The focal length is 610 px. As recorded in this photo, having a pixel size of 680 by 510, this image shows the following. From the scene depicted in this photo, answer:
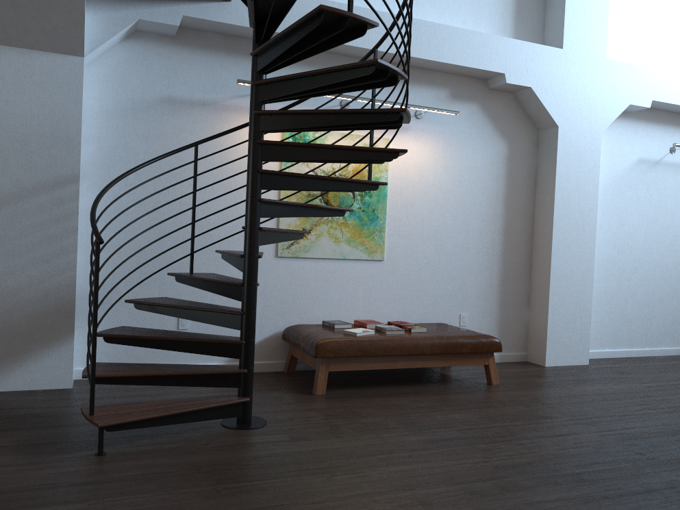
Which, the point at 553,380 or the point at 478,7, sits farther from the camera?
the point at 478,7

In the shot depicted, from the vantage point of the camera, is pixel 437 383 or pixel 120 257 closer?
pixel 120 257

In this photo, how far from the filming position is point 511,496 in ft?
9.90

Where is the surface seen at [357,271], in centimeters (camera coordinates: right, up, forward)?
(17, -16, 590)

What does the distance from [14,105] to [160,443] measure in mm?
2745

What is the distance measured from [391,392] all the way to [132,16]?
3.64 meters

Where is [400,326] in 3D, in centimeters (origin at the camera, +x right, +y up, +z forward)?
(55, -65, 558)

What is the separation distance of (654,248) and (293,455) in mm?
5813

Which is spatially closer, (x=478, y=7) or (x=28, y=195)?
(x=28, y=195)

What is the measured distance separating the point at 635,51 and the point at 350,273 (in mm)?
4430

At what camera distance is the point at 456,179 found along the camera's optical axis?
629 cm

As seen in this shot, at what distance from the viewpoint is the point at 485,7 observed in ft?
20.8

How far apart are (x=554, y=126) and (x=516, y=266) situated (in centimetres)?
154

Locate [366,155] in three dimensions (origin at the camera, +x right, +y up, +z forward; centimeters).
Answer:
(18, 66, 403)

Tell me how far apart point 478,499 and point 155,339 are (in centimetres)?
221

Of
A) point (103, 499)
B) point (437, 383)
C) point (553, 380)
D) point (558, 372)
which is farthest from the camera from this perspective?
point (558, 372)

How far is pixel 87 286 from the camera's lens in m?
4.98

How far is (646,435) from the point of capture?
4.14 m

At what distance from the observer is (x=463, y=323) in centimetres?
638

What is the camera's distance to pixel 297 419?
415 centimetres

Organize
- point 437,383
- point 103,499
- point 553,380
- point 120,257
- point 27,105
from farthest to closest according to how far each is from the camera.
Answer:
point 553,380
point 437,383
point 120,257
point 27,105
point 103,499

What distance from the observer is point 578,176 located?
652 centimetres

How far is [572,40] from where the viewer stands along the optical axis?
6.41 meters
